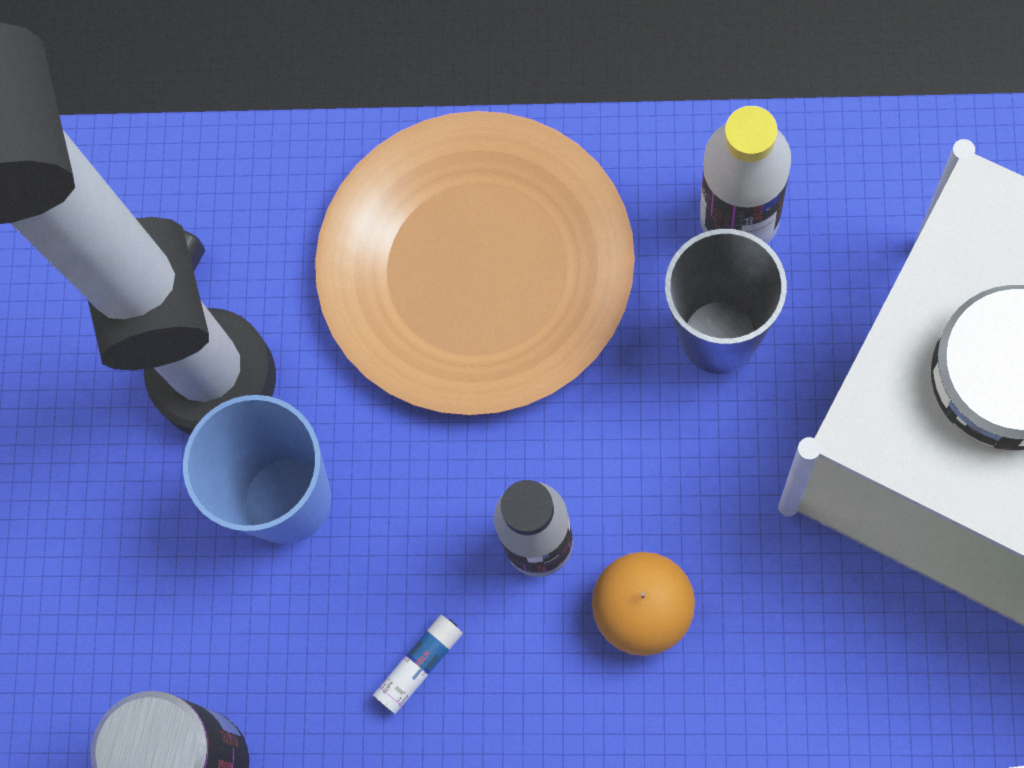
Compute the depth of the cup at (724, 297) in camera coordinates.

1183 millimetres.

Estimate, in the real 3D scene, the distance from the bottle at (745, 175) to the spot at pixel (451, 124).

225 millimetres.

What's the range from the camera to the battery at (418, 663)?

1129 millimetres.

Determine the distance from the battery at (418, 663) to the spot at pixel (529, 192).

320 millimetres.

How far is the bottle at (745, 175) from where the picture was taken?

1092 millimetres.

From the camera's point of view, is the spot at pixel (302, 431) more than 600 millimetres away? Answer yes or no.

Yes.

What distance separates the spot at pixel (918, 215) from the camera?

1200 millimetres.

